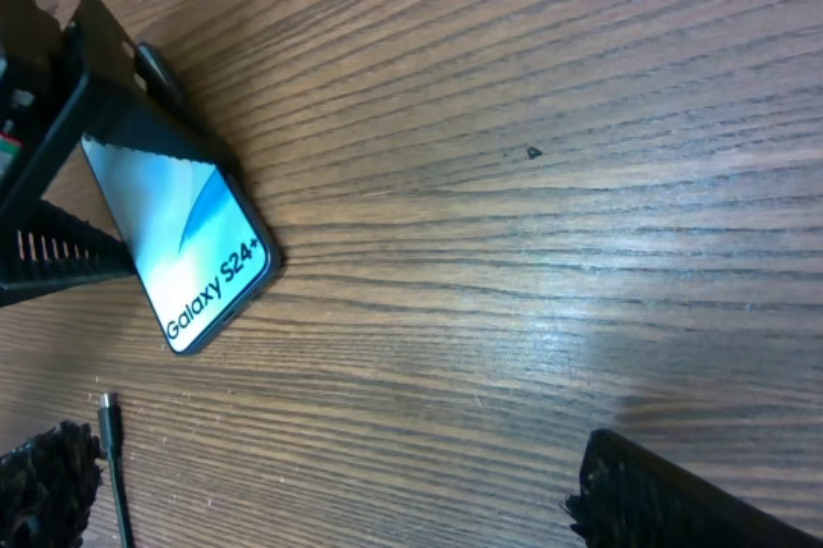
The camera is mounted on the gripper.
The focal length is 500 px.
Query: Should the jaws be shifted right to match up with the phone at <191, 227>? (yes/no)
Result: No
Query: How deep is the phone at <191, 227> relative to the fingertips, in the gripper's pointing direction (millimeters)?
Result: ~146 mm
